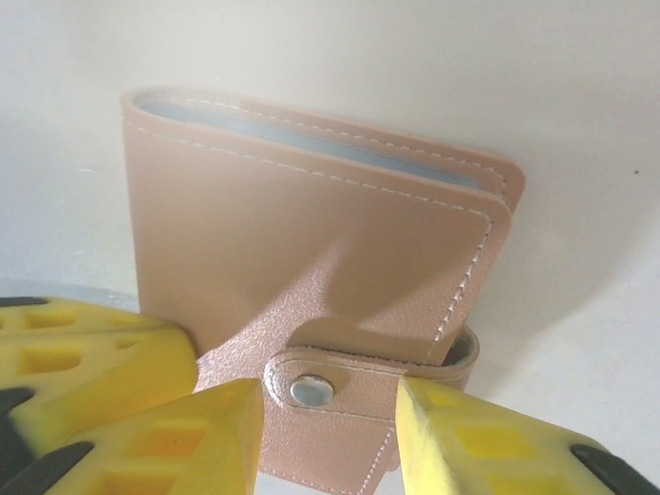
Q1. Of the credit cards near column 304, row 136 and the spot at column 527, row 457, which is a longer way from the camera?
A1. the credit cards near column 304, row 136

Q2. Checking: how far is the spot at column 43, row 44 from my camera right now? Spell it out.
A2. four inches

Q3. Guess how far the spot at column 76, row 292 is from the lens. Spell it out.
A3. five inches

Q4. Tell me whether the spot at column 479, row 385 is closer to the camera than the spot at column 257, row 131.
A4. no

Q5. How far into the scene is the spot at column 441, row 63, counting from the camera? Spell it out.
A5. three inches

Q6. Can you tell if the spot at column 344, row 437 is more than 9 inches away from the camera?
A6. no

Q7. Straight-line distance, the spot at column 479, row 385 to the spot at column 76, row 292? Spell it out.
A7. five inches

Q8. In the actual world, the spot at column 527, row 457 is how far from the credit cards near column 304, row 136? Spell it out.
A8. three inches

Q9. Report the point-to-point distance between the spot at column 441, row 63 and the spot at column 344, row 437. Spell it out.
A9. three inches

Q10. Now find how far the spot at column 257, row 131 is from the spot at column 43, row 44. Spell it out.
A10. two inches

